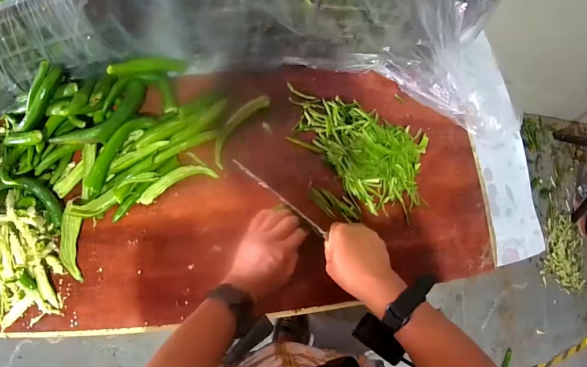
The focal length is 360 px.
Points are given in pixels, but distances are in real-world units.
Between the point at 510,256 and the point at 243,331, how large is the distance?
20.85 inches

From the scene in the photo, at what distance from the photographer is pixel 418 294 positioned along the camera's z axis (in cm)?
36.8

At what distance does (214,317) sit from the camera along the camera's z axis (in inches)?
14.45

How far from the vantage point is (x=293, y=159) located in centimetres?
54.7

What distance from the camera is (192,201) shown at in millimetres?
508

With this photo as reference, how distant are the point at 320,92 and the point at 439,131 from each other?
0.763 feet

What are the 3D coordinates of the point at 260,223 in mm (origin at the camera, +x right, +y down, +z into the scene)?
(-45, 55, 482)

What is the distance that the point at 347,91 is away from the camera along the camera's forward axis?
59.7 centimetres

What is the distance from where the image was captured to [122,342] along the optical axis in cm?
105.3

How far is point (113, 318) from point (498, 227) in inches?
27.30

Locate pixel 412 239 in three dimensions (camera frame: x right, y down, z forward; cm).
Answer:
(19.3, 8.4, 54.5)

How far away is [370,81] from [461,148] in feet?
0.68

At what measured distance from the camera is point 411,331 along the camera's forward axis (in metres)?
0.34

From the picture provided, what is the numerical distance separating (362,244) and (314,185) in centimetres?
15.5

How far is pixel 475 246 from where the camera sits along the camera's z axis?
56.8 cm

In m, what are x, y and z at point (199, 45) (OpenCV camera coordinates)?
(-0.133, -0.211, 0.494)

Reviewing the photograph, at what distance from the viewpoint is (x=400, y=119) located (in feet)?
1.98

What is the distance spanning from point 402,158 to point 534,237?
363 mm
